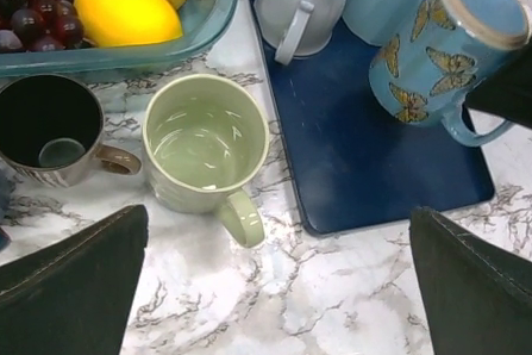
Q: 11 cm forward along the gripper axis — would that still leave it short of the butterfly mug located at (437, 51)?
A: yes
Q: How far to the side of the end effector does the green cup located at (205, 136) lie (centimeters)?
A: 7.4 left
Q: What's the remaining forward stroke to the green cup located at (205, 136) (centimeters)?
A: 19.7
Q: Which way, and how far, should the hand shift sideways to be centered on the butterfly mug located at (437, 51) (centimeters)?
A: 11.6 right
